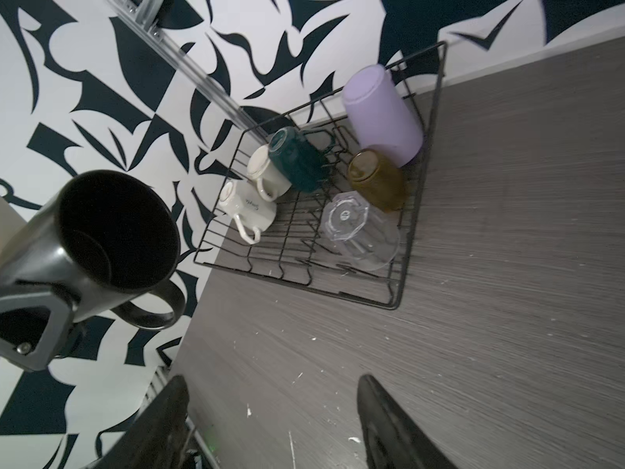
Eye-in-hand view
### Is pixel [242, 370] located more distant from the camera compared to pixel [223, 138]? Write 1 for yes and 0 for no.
0

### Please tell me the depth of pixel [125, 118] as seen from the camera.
That's 56.6 cm.

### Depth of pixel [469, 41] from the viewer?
Looks like 44.3 cm.

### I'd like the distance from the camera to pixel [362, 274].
Somewhere near 43.0 cm.

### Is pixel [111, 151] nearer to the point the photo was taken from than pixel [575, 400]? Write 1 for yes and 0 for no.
0

